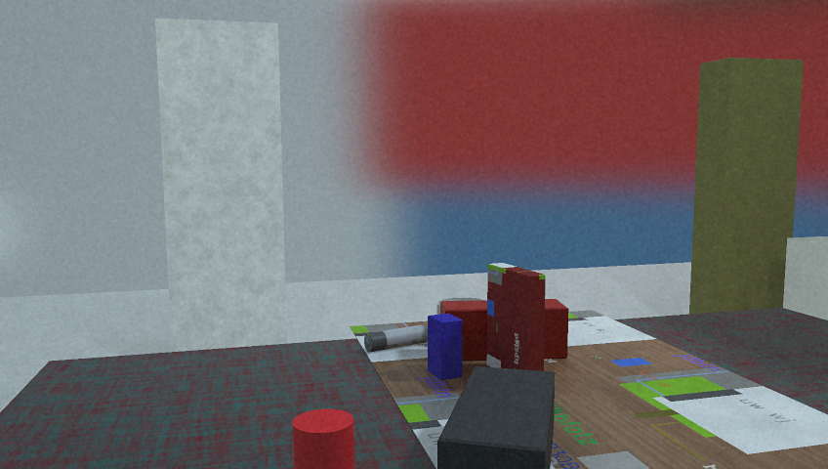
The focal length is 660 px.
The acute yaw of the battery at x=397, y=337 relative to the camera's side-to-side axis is 31 deg.
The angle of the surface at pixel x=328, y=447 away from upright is 0 deg.
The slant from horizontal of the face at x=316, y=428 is 1 deg.
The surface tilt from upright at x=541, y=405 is 90 deg.
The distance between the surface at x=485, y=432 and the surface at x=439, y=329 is 21 centimetres.
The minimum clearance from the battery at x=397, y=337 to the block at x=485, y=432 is 19 centimetres.
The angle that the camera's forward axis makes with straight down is 83 deg.
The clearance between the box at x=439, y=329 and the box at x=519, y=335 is 4 centimetres.
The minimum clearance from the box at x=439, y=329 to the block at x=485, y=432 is 10 centimetres.
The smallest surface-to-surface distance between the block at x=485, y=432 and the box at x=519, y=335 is 8 centimetres.
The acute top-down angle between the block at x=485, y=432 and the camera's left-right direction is 76 deg.
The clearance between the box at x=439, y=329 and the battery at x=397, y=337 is 7 centimetres.
